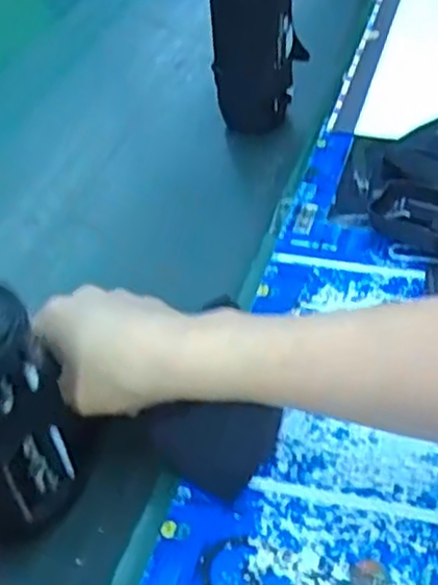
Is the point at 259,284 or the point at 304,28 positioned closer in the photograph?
the point at 259,284

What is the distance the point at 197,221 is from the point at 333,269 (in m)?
0.14

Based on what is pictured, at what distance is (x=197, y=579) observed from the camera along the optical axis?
38.1cm

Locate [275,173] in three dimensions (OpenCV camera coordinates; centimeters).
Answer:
(4.7, -10.0, 63.9)

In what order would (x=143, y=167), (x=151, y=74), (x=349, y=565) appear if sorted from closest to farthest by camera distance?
(x=349, y=565)
(x=143, y=167)
(x=151, y=74)

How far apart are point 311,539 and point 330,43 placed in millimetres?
614

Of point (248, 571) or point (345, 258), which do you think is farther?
point (345, 258)

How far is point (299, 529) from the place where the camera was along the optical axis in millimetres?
393

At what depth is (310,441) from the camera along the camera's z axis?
0.43 m

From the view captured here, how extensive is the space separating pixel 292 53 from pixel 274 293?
0.807 feet

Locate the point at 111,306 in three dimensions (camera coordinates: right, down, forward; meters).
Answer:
(-0.057, 0.007, 0.417)

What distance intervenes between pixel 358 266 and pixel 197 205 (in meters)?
0.16

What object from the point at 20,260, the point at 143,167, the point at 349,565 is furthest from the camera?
the point at 143,167

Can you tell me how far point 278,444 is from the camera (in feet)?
1.41

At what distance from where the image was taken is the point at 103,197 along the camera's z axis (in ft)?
2.06

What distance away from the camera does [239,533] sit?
1.297 feet

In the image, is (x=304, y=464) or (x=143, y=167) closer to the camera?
(x=304, y=464)

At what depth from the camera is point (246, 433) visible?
43.5 centimetres

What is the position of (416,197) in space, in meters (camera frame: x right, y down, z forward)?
(0.141, -0.068, 0.534)

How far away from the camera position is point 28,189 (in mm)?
670

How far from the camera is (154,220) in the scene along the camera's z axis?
2.003 feet

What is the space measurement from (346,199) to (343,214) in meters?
0.02

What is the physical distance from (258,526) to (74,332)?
138 millimetres
